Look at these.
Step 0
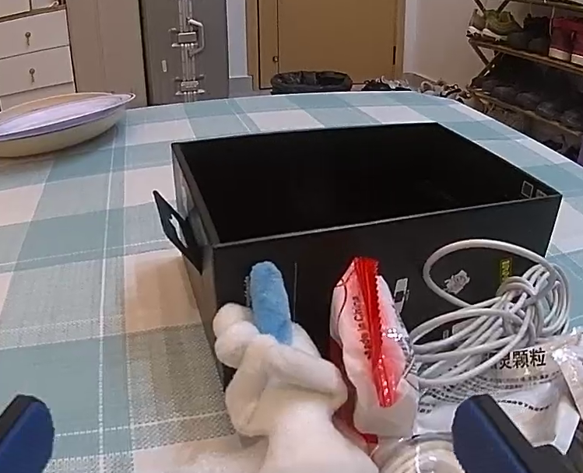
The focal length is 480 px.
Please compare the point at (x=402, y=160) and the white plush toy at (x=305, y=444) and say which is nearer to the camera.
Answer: Should be the white plush toy at (x=305, y=444).
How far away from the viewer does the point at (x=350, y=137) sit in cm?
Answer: About 29.2 cm.
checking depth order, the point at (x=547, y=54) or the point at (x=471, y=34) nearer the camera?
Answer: Going with the point at (x=547, y=54).
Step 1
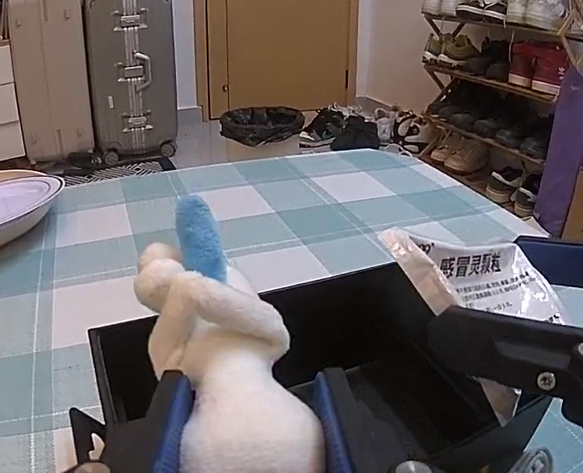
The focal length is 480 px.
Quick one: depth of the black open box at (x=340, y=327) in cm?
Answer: 26.4 cm, roughly.
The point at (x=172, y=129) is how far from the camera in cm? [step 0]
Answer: It's roughly 52.7 cm from the lens.
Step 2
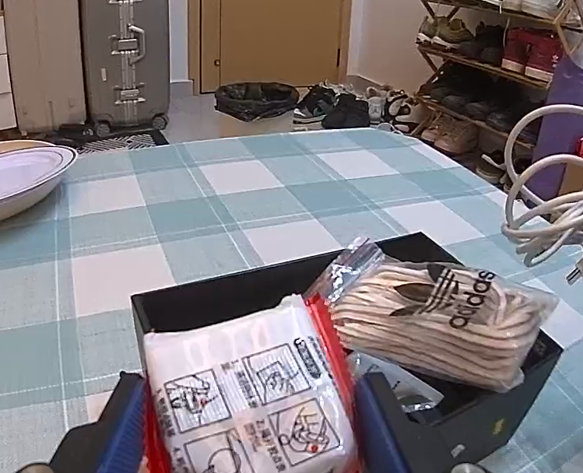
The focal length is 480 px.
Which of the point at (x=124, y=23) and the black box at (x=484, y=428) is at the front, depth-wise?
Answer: I'd say the black box at (x=484, y=428).
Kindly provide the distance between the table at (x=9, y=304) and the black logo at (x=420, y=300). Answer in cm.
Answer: Straight line: 28.3 cm.
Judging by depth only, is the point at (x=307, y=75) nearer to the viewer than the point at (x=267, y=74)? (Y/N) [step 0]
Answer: Y.
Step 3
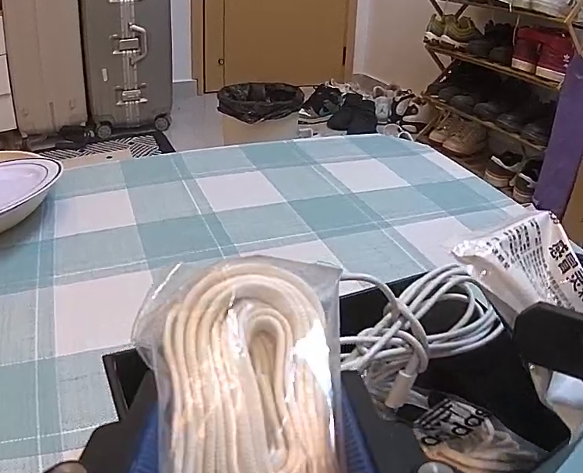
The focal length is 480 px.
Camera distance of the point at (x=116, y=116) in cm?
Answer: About 180.2 cm.
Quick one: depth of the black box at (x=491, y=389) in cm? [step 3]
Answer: Close to 21.8 cm.
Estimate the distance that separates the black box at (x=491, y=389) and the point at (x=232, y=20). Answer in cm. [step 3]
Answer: Straight line: 241.6 cm.
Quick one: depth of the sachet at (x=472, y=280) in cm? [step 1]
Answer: I'd estimate 15.6 cm.
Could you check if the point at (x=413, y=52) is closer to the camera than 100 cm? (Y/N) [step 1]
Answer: N.
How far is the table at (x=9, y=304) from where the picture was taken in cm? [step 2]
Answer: It's 30.6 cm away.
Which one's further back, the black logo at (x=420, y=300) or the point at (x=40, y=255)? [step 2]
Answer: The point at (x=40, y=255) is further away.
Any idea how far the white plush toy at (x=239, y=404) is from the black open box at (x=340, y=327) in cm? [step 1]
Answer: My estimate is 16.3 cm.
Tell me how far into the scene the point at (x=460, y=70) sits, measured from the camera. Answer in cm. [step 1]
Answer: Estimated at 167.3 cm.
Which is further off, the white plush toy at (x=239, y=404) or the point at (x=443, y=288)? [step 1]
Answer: The point at (x=443, y=288) is further.
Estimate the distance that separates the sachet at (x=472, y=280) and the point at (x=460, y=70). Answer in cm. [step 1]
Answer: I'd say 175.0 cm.
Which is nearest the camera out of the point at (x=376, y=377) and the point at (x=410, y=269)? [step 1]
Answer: The closer one is the point at (x=410, y=269).
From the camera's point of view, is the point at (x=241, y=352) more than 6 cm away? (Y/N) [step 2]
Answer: Y.
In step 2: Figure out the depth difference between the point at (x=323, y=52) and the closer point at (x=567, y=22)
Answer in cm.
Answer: It's 134.9 cm deeper.
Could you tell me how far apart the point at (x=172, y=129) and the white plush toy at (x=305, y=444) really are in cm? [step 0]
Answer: Looks like 45.9 cm.
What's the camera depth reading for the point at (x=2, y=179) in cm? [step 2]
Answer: Estimated at 45.3 cm.
